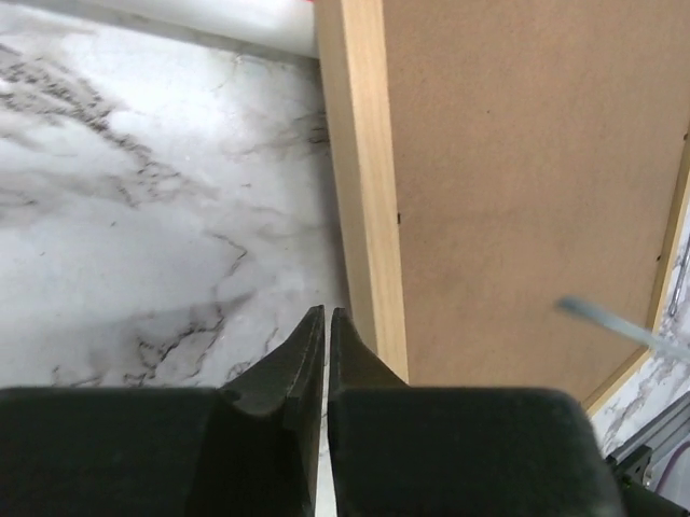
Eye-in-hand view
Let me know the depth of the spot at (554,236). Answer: 24.6 cm.
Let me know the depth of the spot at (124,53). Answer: 12.5 cm.
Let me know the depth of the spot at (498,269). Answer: 22.1 cm.
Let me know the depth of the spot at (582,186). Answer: 25.0 cm.
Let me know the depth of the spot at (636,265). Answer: 34.2 cm.
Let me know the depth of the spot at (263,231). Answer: 16.3 cm.
